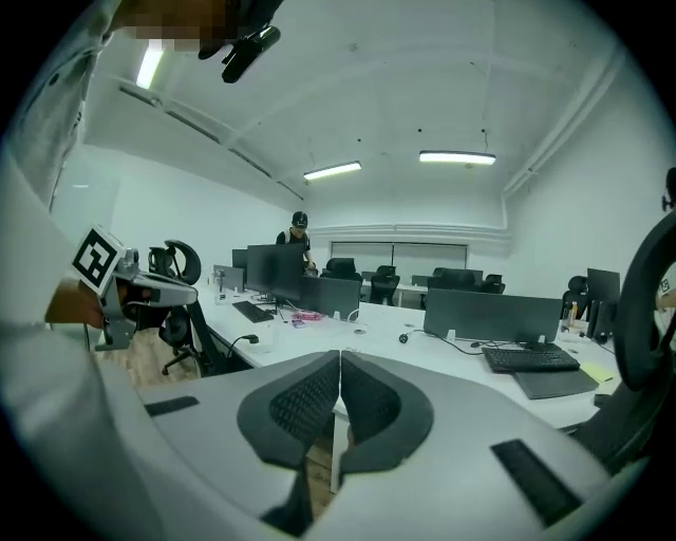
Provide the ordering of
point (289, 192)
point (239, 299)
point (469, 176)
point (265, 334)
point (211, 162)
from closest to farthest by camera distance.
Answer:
point (265, 334) < point (239, 299) < point (211, 162) < point (469, 176) < point (289, 192)

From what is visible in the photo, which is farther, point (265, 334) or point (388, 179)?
point (388, 179)

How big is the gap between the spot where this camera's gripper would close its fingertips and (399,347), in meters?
0.669

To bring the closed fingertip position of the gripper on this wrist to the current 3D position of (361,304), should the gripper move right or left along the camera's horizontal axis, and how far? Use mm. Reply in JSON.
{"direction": "right", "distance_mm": 192}

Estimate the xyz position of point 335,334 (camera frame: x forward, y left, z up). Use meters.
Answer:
(0.765, 0.030, -0.309)

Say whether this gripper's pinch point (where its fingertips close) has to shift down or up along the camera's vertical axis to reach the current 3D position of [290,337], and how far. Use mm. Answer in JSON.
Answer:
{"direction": "down", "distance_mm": 244}

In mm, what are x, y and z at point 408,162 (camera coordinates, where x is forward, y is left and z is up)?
(2817, -1387, 2283)

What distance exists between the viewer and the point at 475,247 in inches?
114.05

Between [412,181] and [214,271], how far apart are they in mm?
4043

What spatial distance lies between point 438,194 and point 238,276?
3843mm

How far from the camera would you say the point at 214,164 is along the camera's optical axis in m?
2.219

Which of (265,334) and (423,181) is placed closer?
(265,334)

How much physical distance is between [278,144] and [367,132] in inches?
69.08

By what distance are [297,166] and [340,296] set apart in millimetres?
3641

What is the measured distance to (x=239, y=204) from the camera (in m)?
2.812

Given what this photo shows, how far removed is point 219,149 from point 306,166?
73.64 inches

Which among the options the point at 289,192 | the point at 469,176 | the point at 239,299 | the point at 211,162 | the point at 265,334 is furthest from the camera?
the point at 289,192

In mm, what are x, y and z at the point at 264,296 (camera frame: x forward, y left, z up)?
(1391, 708, -225)

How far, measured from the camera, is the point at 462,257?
317.5 cm

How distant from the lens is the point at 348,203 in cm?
386.4

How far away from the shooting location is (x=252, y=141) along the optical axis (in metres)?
2.435

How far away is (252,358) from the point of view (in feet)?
1.551

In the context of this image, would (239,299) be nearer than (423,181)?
Yes

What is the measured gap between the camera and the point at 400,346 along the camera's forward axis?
2.160 feet

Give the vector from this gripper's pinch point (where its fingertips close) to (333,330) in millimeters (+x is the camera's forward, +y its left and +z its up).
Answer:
(704, 35, -251)

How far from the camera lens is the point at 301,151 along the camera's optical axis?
284.3 cm

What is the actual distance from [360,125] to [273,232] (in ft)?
9.534
